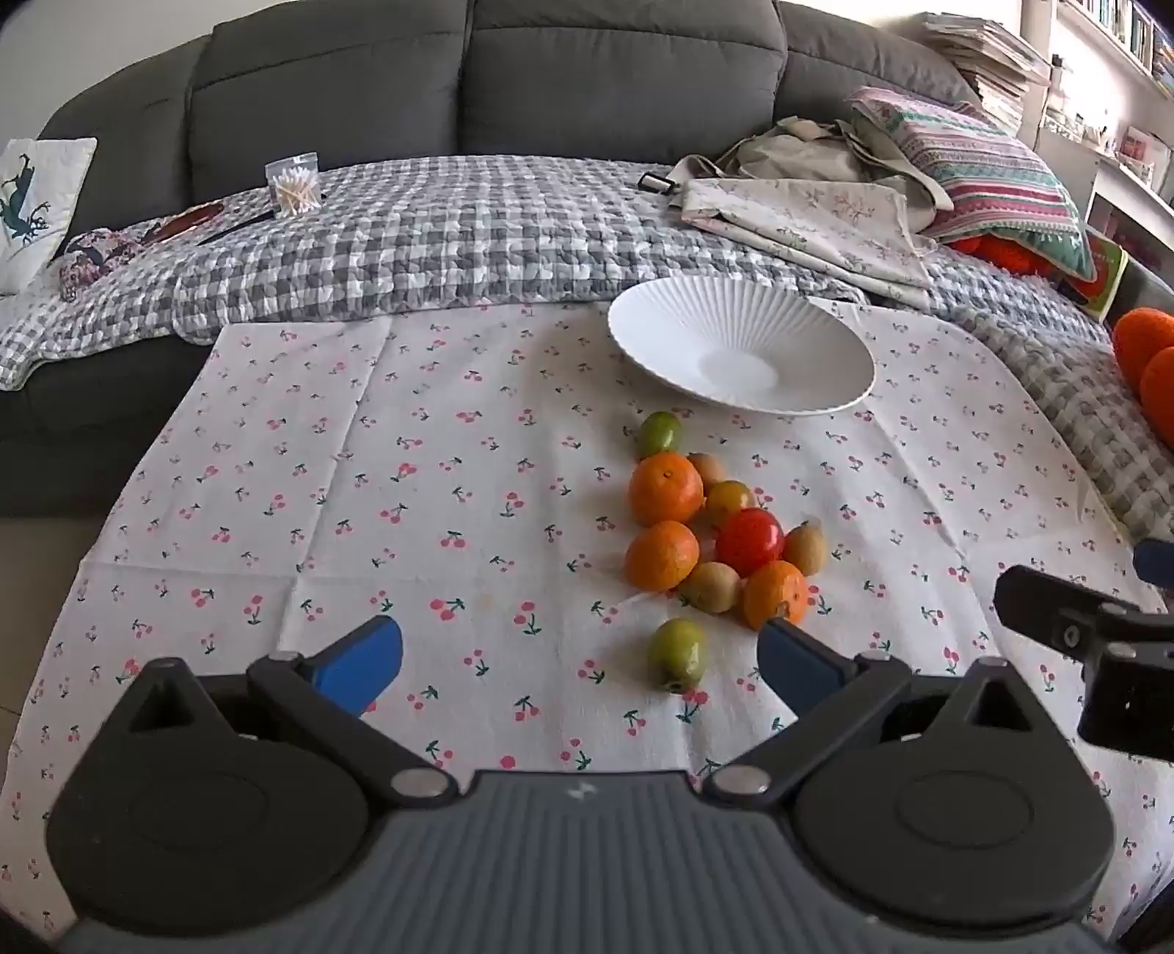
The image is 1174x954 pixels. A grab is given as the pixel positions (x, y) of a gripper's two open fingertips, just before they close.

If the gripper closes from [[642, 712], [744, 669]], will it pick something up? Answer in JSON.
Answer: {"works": false, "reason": "slips"}

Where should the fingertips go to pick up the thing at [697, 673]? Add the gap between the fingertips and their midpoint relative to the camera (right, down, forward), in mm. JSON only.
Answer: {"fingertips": [[627, 643], [727, 678]], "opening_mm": 50, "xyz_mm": [46, 78, 244]}

